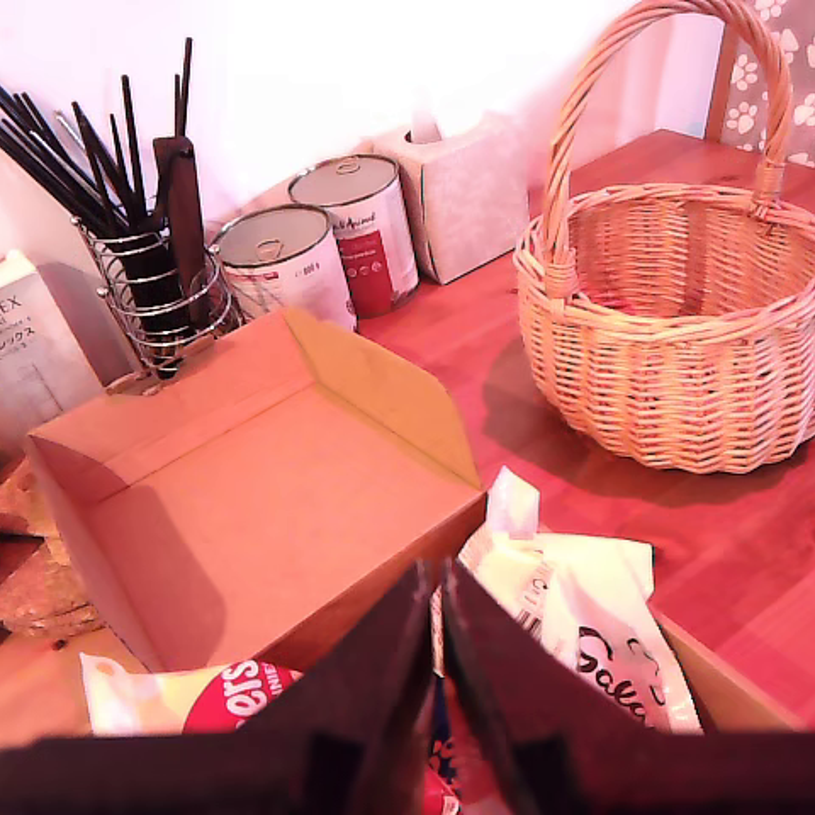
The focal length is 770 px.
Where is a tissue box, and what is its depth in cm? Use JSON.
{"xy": [474, 189], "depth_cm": 70.3}
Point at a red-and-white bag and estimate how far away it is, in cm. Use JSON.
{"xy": [185, 696], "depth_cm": 33.5}
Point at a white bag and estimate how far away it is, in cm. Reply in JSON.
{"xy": [584, 620], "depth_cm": 34.6}
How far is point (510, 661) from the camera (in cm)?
9.4
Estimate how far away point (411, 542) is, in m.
0.41
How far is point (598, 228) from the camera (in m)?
0.56
